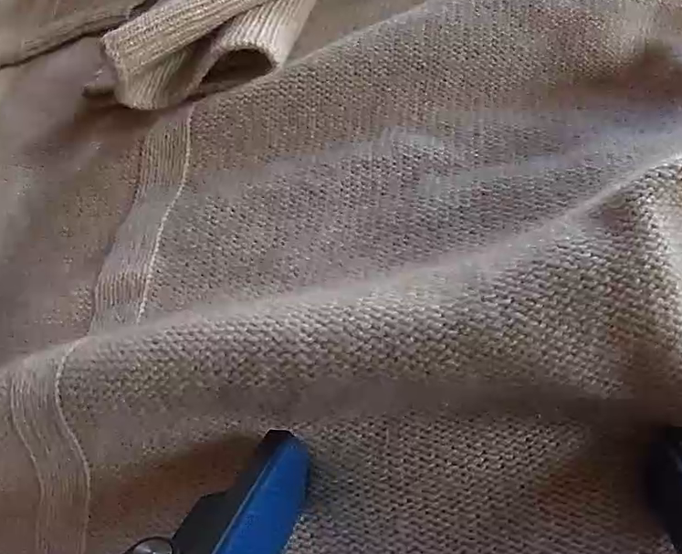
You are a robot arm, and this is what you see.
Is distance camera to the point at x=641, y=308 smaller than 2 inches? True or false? false
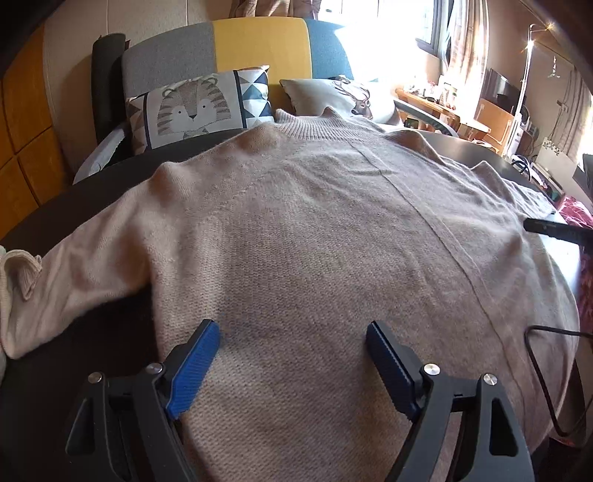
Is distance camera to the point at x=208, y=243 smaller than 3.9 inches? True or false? false
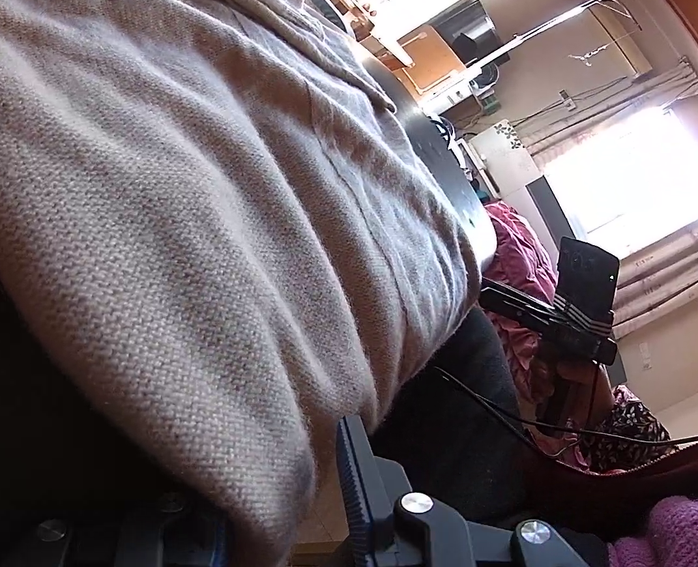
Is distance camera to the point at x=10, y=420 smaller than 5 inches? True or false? true
